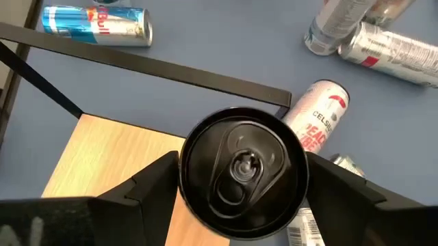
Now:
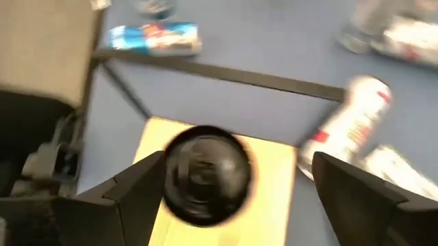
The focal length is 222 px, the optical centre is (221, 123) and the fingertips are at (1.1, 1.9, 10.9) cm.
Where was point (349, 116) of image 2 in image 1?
[303, 120]
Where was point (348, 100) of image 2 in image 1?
[303, 103]
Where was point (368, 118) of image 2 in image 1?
[322, 122]
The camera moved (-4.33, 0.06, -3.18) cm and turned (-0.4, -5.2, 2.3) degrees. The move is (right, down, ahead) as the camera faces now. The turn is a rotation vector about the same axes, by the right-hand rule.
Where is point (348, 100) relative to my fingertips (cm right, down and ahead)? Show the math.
Match in image 1: (303, 103)
Lens distortion: small
Corrected for the turn = (303, 103) rotated by (0.4, 5.2, -2.3) degrees = (326, 97)
Parallax in x = 326 - 348 = -22 px
Pixels from centre = 326 - 221 = 105 px
Depth = (focal length × move right - pixels from centre × move ahead) / parallax = (222 × (-4.33) - 105 × (-3.18)) / (-22) = (-961.26 - (-333.9)) / (-22) = -627.36 / (-22) = 28.5 cm
Right of the camera ≈ 16.5 cm
Down from the camera ≈ -2.9 cm
From the fingertips = (right, down, depth) - fingertips = (16.5, -2.9, 28.5) - (1.1, 1.9, 10.9) = (15.4, -4.8, 17.6) cm
Would closing now pinch that exact spot? no
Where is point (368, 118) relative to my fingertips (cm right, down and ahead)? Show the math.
Match in image 1: (322, 122)
Lens distortion: small
Corrected for the turn = (322, 122) rotated by (0.4, 5.2, -2.3) degrees = (347, 116)
Parallax in x = 347 - 368 = -21 px
Pixels from centre = 347 - 221 = 126 px
Depth = (focal length × move right - pixels from centre × move ahead) / parallax = (222 × (-4.33) - 126 × (-3.18)) / (-21) = (-961.26 - (-400.68)) / (-21) = -560.58 / (-21) = 26.7 cm
Right of the camera ≈ 17.9 cm
Down from the camera ≈ -0.5 cm
From the fingertips = (right, down, depth) - fingertips = (17.9, -0.5, 26.7) - (1.1, 1.9, 10.9) = (16.8, -2.4, 15.8) cm
Would closing now pinch that exact spot? no
